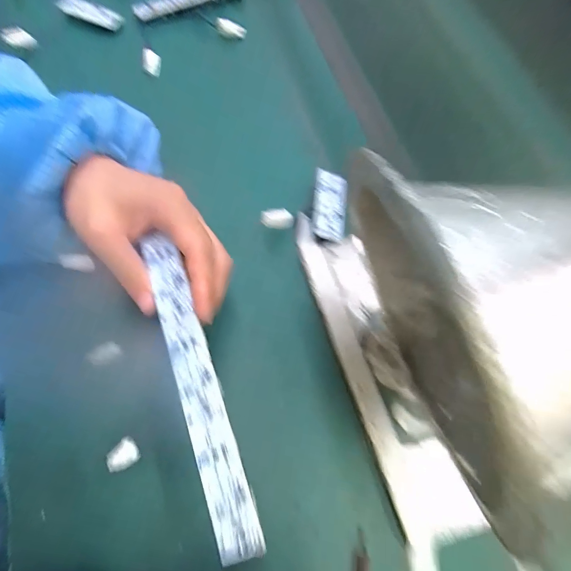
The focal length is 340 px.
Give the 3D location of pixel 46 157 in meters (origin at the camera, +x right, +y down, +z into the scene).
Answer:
(-0.167, -0.089, 0.228)

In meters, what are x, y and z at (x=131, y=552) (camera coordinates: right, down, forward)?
(-0.096, 0.168, 0.197)

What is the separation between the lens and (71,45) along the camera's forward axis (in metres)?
0.41

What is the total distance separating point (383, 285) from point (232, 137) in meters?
0.45

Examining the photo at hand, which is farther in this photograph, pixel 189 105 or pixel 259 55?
pixel 189 105

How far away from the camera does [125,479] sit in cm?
21.6

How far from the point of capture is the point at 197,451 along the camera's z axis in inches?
7.05

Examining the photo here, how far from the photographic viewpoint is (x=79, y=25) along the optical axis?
0.39m

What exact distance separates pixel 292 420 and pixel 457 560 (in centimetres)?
13.2

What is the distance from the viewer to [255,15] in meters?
0.45

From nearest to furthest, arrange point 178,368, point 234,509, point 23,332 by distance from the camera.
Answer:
point 234,509 < point 178,368 < point 23,332

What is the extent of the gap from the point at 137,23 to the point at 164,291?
1.202 feet

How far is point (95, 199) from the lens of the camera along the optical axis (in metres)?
0.20

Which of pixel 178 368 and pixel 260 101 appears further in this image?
pixel 260 101

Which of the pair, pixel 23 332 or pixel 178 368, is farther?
pixel 23 332

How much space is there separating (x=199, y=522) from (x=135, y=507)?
4.4cm

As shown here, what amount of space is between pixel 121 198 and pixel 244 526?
199 millimetres

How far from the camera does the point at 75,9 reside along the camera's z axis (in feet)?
1.25

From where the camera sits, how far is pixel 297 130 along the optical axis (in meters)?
0.51

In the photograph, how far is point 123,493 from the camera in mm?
213

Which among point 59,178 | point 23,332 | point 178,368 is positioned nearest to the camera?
point 178,368

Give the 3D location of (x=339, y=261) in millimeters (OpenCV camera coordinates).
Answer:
(44, -19, 286)

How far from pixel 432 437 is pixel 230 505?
149 mm
